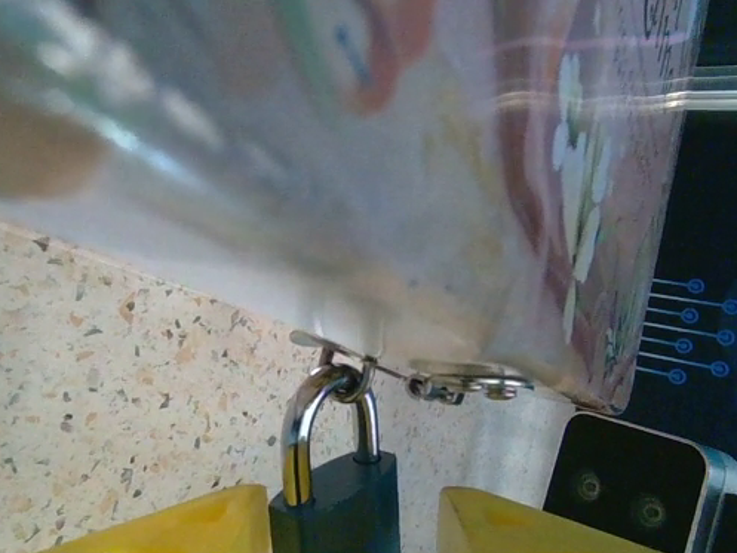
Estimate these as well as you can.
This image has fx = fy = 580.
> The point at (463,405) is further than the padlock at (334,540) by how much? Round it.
0.22 m.
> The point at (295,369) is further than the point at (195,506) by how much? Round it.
0.10 m.
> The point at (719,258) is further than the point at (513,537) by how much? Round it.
0.63 m.
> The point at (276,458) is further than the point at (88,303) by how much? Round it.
0.06 m.
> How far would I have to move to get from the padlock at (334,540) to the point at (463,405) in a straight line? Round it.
0.23 m.
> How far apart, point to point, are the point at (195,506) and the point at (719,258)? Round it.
0.76 m.
